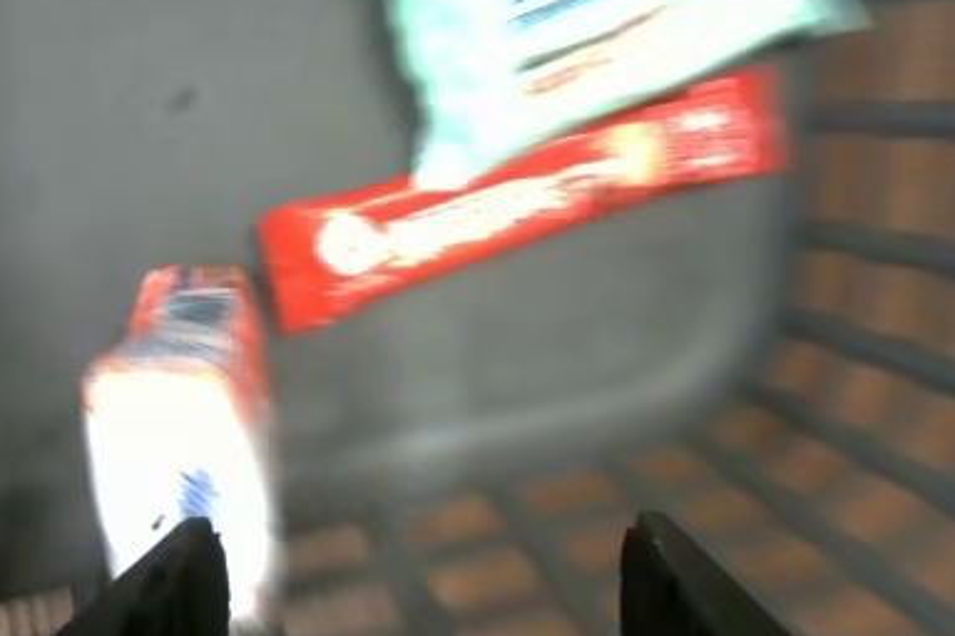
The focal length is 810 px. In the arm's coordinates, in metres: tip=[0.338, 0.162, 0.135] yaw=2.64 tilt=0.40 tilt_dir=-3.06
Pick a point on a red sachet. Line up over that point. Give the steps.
Red sachet: at (369, 239)
Going straight down, the gripper lands at: (272, 298)
Gap right in the image ≈ 0.024 m
Gap up in the image ≈ 0.014 m
Image right, in the arm's axes = (cos(yaw), sin(yaw)) = (cos(2.64), sin(2.64)) = (-0.877, 0.481)
Image up, in the arm's axes = (-sin(yaw), cos(yaw)) = (-0.481, -0.877)
Move = gap right * image right + gap up * image up = 0.024 * (-0.877, 0.481) + 0.014 * (-0.481, -0.877) = (-0.028, -0.001) m
New position = tip + move = (0.338, 0.162) + (-0.028, -0.001) = (0.310, 0.161) m
Distance to move = sqrt((-0.028)^2 + (-0.001)^2) = 0.028 m
Lined up to begin with (within 0.02 m)? 0.028 >= 0.02, so no
